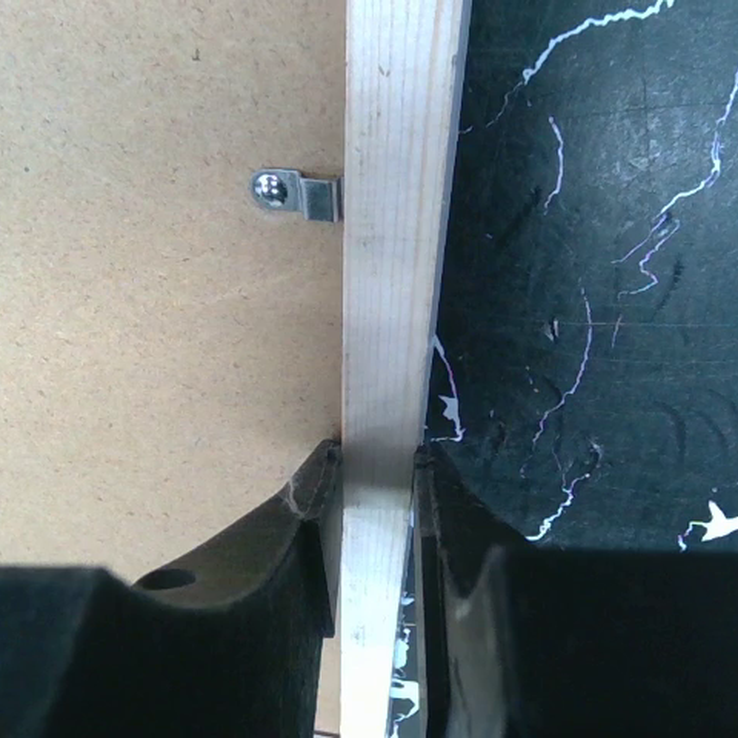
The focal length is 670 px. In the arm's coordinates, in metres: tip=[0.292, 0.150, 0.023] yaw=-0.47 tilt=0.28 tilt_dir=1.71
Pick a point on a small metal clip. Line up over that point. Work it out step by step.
Small metal clip: pixel (289, 192)
Going straight down, the gripper lands at: (379, 454)
Offset right in the picture ≈ -0.015 m
Offset up in the picture ≈ 0.058 m
Picture right, in the arm's axes = (cos(yaw), sin(yaw)) = (cos(-0.47), sin(-0.47)) = (0.892, -0.453)
Picture up, in the arm's axes = (-sin(yaw), cos(yaw)) = (0.453, 0.892)
Move = offset right × picture right + offset up × picture up = -0.015 × (0.892, -0.453) + 0.058 × (0.453, 0.892) = (0.013, 0.059) m
Target = tip + move = (0.292, 0.150) + (0.013, 0.059) = (0.305, 0.209) m
Distance to move = √(0.013² + 0.059²) = 0.060 m
Lined up before moving (within 0.02 m)? 0.060 ≥ 0.02, so no
